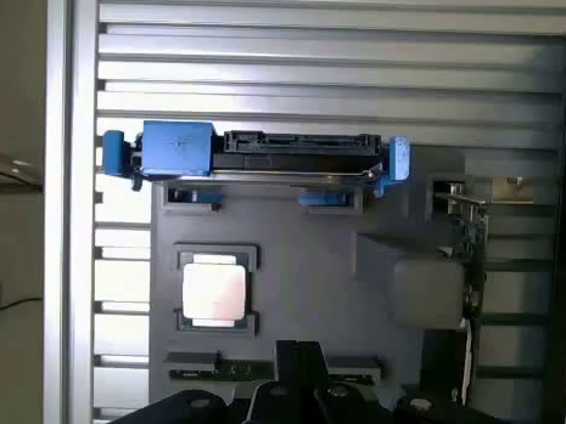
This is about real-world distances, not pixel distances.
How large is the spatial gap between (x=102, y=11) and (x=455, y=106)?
0.849 feet

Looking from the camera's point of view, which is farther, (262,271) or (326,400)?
(262,271)

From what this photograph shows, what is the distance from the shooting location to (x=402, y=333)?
33.7 centimetres

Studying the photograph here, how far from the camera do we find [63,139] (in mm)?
334

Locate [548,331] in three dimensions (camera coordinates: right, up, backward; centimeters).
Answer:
(18.7, -8.4, -34.3)

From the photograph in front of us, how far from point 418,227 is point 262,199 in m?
0.109

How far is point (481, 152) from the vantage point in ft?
1.128

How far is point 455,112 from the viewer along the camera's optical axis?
0.342 meters

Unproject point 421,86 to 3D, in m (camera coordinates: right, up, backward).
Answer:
(0.097, 0.088, -0.342)

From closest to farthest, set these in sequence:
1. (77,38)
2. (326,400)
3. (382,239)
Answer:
(326,400) → (382,239) → (77,38)

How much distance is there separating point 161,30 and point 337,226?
18.6 centimetres

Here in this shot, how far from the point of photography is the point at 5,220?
1.150m

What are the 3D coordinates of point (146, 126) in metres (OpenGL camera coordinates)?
(-0.051, 0.032, -0.178)

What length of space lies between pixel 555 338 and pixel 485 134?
0.149m

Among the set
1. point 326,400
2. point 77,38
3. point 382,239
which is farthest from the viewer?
point 77,38

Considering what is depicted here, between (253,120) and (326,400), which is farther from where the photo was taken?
(253,120)

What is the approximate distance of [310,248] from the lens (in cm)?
33.4

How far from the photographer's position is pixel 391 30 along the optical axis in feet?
1.116

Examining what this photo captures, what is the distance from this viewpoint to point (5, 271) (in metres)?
1.152

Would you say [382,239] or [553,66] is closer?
[382,239]

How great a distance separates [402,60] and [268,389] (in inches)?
11.30

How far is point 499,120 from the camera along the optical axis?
0.343 m

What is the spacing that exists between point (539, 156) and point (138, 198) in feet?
0.939
